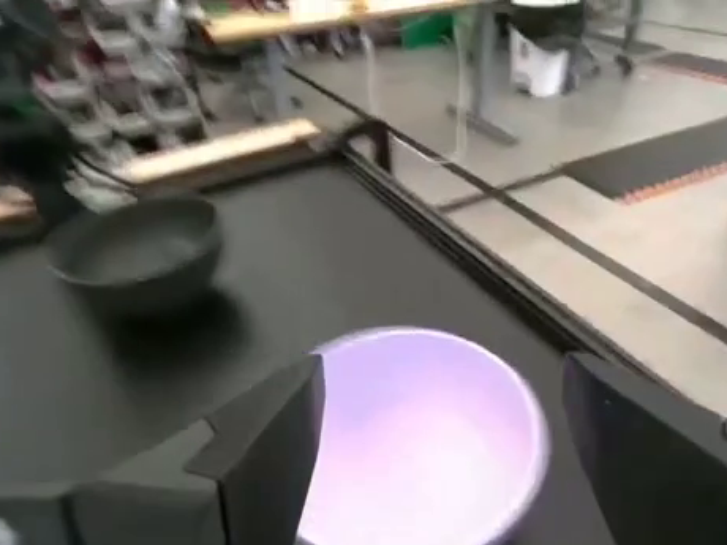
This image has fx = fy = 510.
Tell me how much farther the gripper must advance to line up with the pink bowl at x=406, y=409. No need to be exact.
0.19 meters

